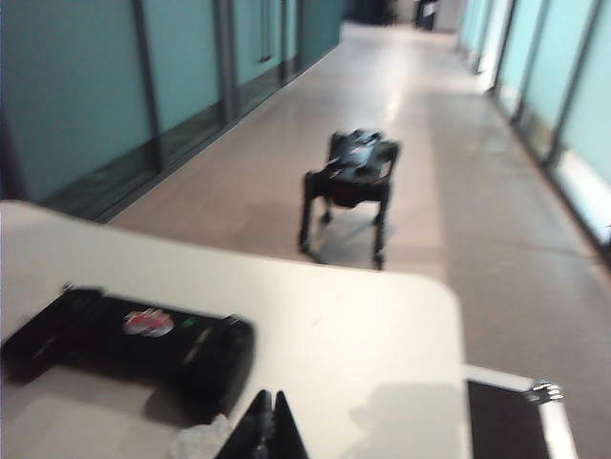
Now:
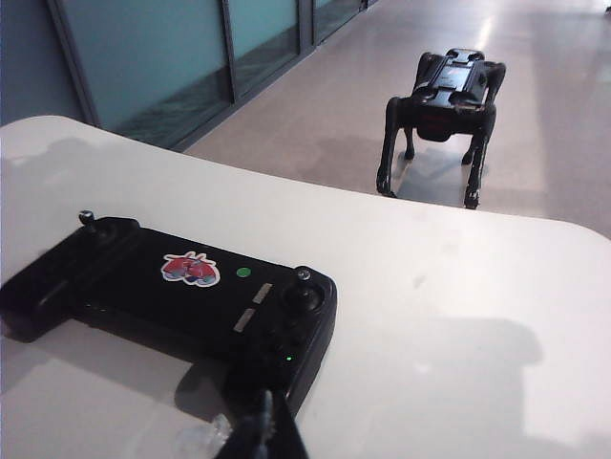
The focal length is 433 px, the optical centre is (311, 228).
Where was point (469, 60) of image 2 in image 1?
[369, 140]
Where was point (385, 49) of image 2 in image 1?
[303, 123]
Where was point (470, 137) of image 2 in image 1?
[378, 202]
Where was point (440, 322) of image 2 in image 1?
[328, 348]
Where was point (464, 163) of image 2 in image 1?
[376, 224]
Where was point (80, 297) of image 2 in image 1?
[66, 348]
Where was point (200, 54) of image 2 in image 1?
[129, 128]
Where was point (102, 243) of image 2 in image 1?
[79, 307]
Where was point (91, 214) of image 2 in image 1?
[72, 285]
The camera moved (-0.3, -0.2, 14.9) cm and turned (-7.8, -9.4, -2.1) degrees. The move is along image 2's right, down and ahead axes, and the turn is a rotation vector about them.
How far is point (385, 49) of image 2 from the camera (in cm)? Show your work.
In image 1: (303, 123)
Lens distortion: small
Corrected for the turn = (303, 123) rotated by (7.8, 9.4, 2.1) degrees = (381, 57)
Parallax in y = 57 - 49 = 8 px, too small to triangulate
Depth by eye ≈ 335.9 cm
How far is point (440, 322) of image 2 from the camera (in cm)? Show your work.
In image 1: (328, 348)
Lens distortion: small
Corrected for the turn = (328, 348) rotated by (7.8, 9.4, 2.1) degrees = (396, 290)
Parallax in x = 396 - 440 = -44 px
Pixels from centre = 396 - 311 = 85 px
Depth = (focal length · move right - pixels from centre · move ahead) / parallax = (433 · (-0.3) - 85 · 14.9) / (-44) = (-129.9 - 1266.5) / (-44) = -1396.4 / (-44) = 31.7 cm
